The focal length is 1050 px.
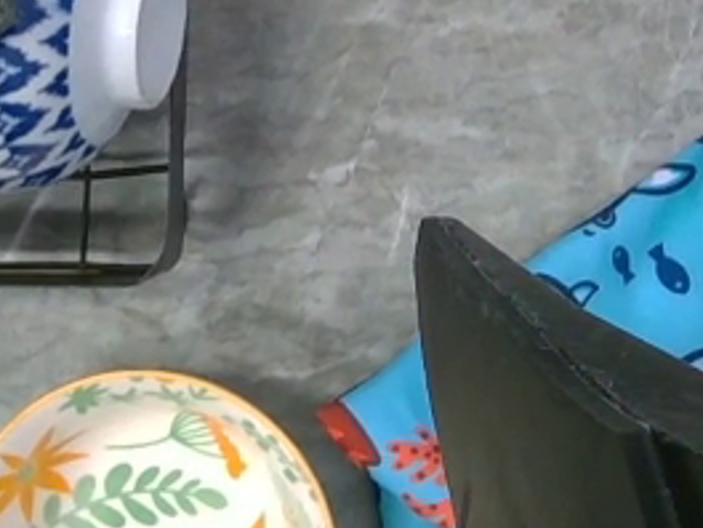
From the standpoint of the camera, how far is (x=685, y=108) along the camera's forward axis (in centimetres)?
38.6

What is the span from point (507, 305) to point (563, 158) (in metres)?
0.286

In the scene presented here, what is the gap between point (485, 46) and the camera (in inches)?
15.07

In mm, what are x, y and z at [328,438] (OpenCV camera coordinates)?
(-9, 61, 389)

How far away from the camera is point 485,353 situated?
111 mm

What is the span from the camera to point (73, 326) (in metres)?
0.384

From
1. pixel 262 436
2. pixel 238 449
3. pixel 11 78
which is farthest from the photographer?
pixel 238 449

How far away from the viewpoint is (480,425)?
0.372 feet

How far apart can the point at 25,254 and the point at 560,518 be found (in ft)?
1.060

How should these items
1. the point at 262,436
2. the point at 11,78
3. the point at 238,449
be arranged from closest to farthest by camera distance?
1. the point at 11,78
2. the point at 262,436
3. the point at 238,449

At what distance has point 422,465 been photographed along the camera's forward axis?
34.1cm

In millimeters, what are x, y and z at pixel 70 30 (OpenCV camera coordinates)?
(-70, -58, 252)

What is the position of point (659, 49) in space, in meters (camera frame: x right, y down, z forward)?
(0.110, -0.078, 0.385)

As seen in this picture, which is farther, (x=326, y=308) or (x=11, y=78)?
(x=326, y=308)

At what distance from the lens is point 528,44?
383 mm

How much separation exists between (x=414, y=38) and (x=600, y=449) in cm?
31.8

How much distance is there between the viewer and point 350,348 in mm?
387

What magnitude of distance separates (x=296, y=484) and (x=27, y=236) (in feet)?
0.437

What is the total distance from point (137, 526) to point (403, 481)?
0.339ft

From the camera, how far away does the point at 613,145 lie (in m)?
0.386

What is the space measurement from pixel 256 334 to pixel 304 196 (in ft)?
0.174

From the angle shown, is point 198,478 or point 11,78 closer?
point 11,78

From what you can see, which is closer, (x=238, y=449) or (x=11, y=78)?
(x=11, y=78)
